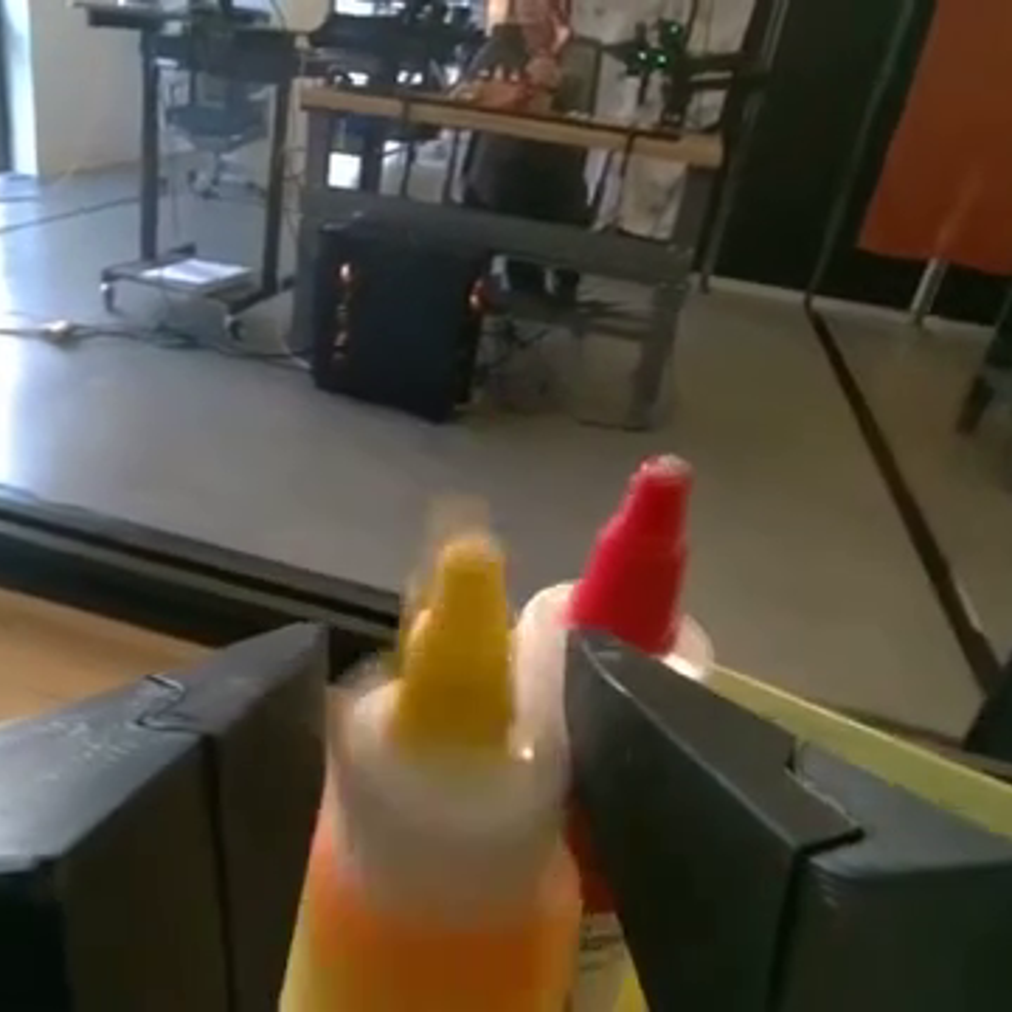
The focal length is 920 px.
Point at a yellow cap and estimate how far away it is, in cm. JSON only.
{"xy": [456, 712], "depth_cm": 9.7}
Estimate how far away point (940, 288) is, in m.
4.153
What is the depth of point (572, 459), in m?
2.613
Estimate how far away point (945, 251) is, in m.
4.070
